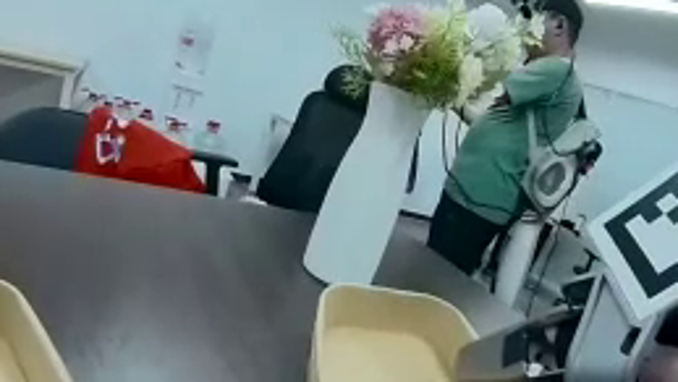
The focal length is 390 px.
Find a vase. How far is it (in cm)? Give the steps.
Location: (367, 187)
Edge pixels: (337, 176), (401, 199)
Apparent size = √((401 − 337)² + (199 − 176)²) = 68 px
Physical size ≈ 7.7 cm
Distance = focal length × physical size ÷ apparent size = 390 × 7.7 ÷ 68 = 44.2 cm
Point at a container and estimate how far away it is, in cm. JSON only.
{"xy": [386, 349], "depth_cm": 30.1}
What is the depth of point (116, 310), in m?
0.285
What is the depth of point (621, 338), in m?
0.126
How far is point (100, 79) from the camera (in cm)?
254.7
